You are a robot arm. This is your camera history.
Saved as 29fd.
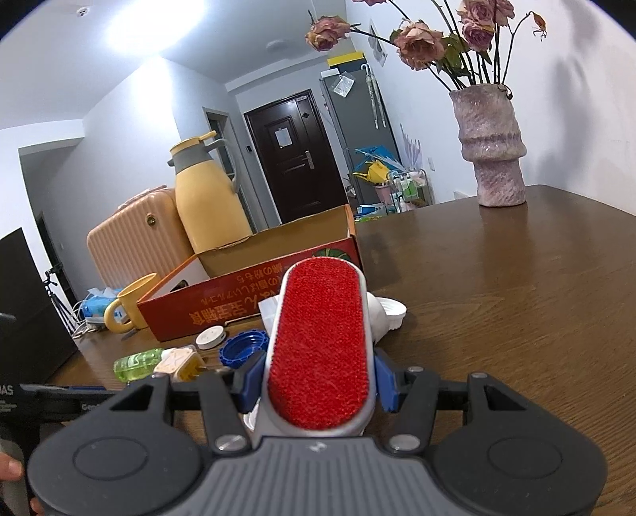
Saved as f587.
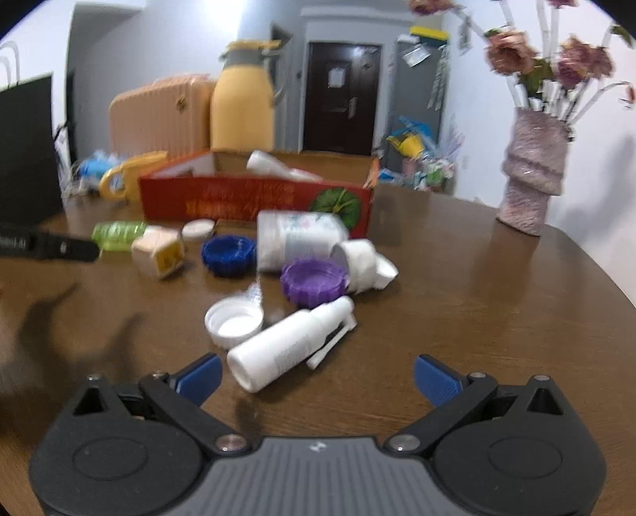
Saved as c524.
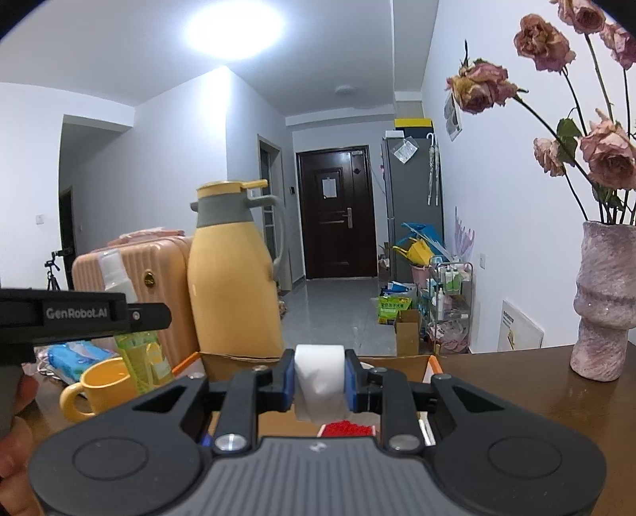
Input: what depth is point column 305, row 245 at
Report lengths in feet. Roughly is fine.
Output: 16 feet
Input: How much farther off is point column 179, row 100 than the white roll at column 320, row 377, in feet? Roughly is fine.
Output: 8 feet
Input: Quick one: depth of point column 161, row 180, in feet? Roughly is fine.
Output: 9 feet
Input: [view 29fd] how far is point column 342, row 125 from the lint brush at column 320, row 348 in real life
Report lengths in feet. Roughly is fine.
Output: 10 feet
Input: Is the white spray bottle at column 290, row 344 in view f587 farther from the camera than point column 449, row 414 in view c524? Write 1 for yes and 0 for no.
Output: 1
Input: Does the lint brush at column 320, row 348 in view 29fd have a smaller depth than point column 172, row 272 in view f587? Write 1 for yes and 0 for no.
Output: 1
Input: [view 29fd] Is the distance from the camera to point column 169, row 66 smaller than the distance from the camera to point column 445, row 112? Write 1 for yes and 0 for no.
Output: 0
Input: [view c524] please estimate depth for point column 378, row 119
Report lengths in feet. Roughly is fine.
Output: 13 feet
